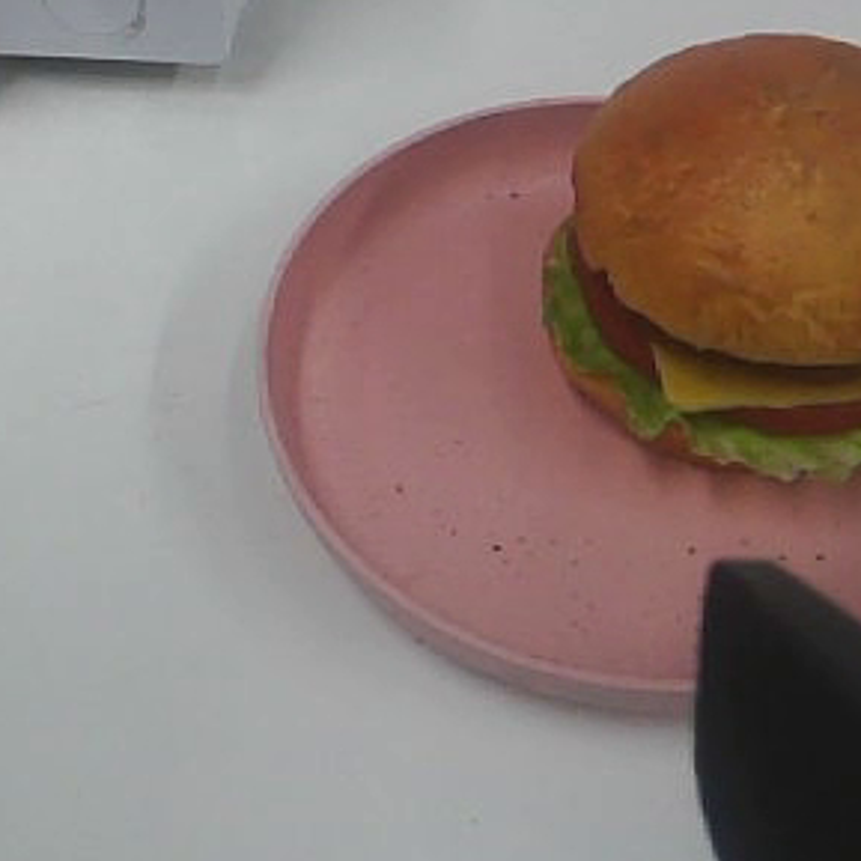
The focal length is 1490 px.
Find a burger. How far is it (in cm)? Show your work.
Location: (776, 248)
Opposite edges: (749, 469), (789, 36)
Size in the image = sqrt((789 - 749)**2 + (469 - 36)**2) = 435 px
Real size ~ 11.5 cm
Depth = focal length * real size / size in the image = 1490 * 11.5 / 435 = 39.4 cm
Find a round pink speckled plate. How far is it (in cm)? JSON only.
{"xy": [543, 546], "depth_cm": 41.0}
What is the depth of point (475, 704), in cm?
38.4
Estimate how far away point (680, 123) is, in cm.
38.3
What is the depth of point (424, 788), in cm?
37.0
